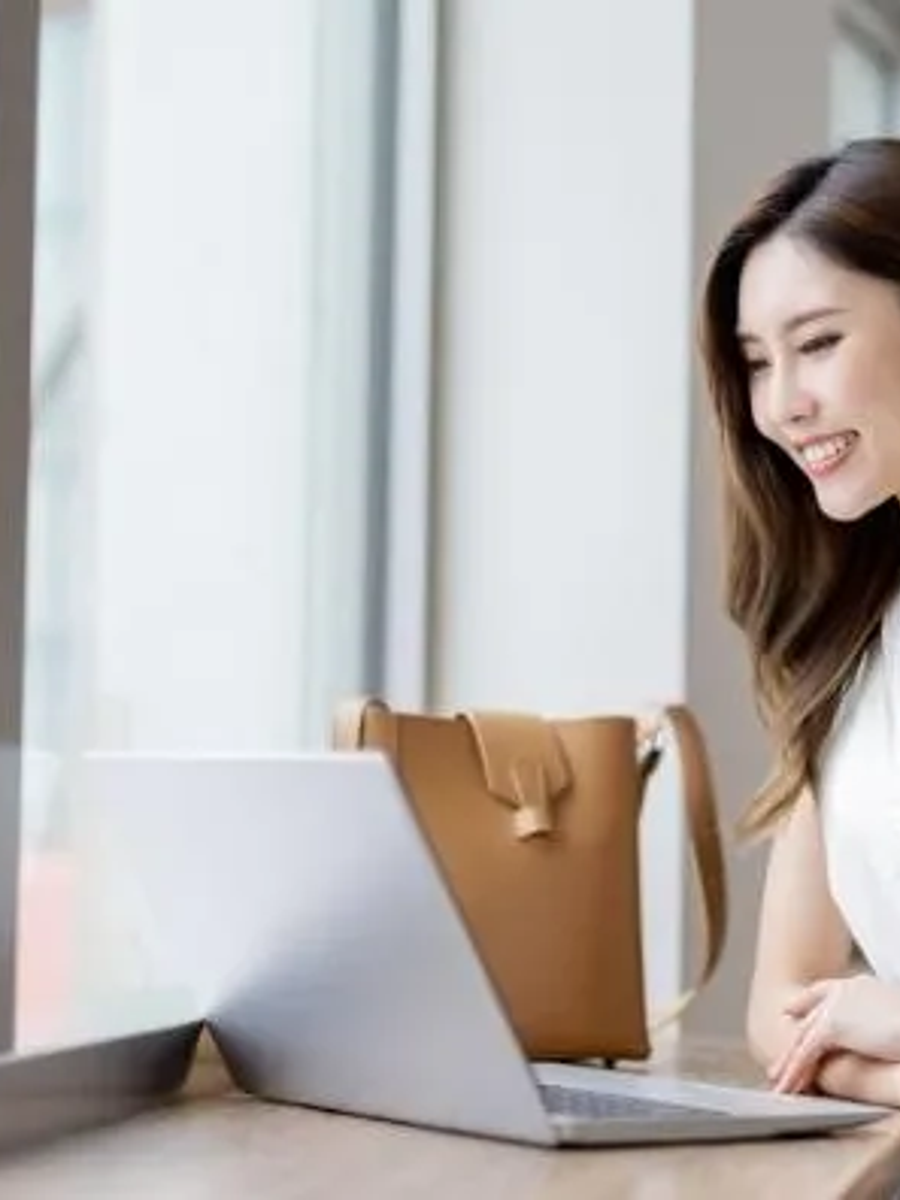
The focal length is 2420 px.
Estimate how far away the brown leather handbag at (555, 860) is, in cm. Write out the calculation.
Endpoints: (335, 747), (706, 750)
Physical size ≈ 23.7 cm
Size in the image = √((706 − 335)² + (750 − 747)²) = 371 px
Depth = focal length × physical size / size in the image = 2420 × 23.7 / 371 = 154.6 cm
